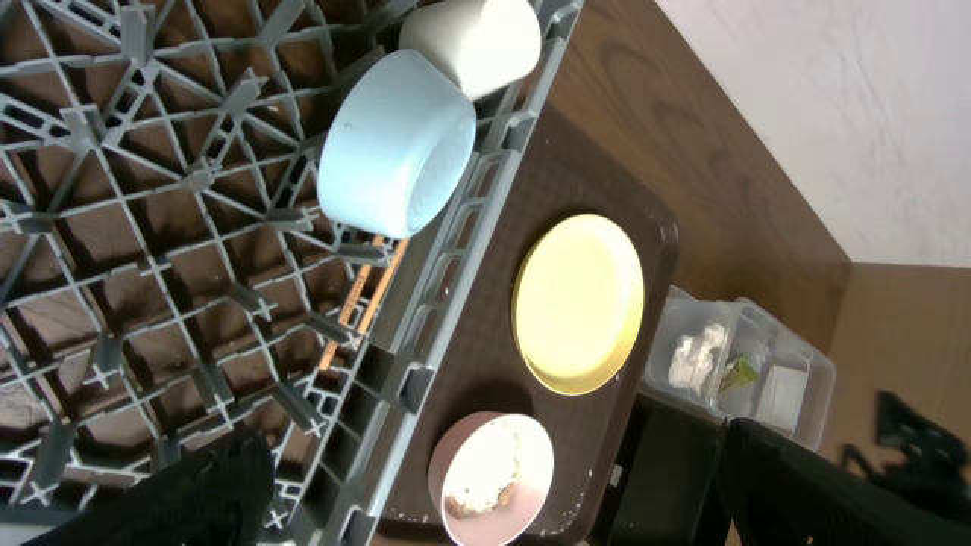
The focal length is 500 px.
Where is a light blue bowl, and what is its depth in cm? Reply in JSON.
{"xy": [396, 152], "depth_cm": 26.3}
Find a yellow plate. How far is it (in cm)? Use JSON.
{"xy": [578, 294], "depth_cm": 51.7}
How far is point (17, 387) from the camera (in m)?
0.267
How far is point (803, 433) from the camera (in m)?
0.697
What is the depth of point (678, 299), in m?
0.599
